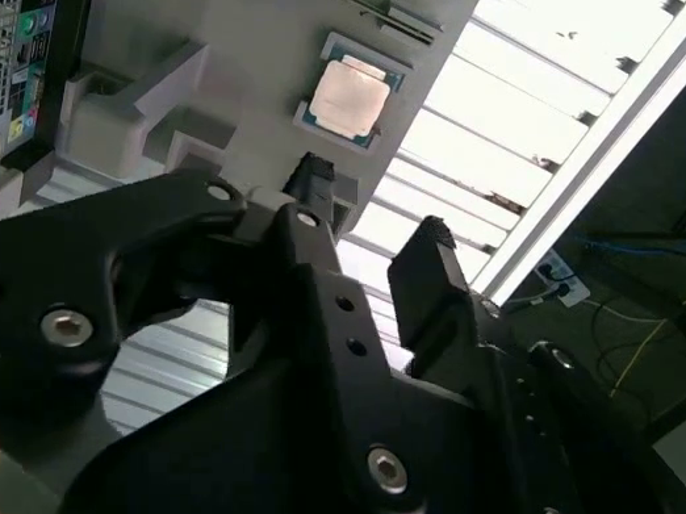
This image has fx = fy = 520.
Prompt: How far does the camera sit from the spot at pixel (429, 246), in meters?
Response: 0.148 m

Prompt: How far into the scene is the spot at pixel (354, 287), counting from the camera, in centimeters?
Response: 9.6 cm

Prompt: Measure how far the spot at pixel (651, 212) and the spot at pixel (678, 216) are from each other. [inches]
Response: 2.8 in

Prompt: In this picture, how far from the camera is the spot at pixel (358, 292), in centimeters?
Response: 9.6 cm

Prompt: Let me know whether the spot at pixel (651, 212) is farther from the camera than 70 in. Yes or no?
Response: no

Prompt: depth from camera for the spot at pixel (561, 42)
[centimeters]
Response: 32.7 cm

